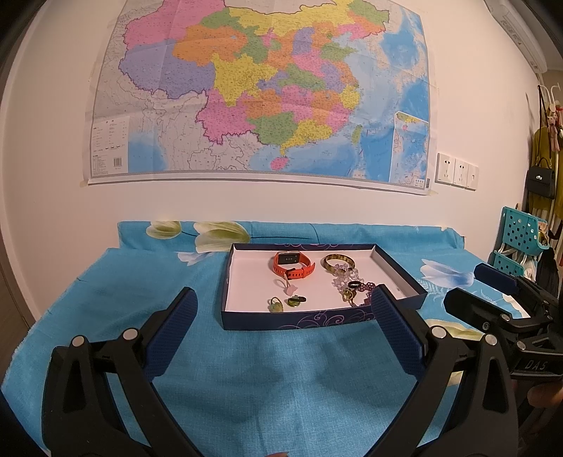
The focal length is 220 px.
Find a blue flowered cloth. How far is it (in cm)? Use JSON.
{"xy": [325, 391], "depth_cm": 16.1}
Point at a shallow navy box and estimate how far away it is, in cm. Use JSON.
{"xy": [251, 283], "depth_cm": 33.0}
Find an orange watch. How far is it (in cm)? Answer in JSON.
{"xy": [282, 257], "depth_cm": 38.6}
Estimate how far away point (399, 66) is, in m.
0.387
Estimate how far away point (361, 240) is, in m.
0.497
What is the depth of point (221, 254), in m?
0.402
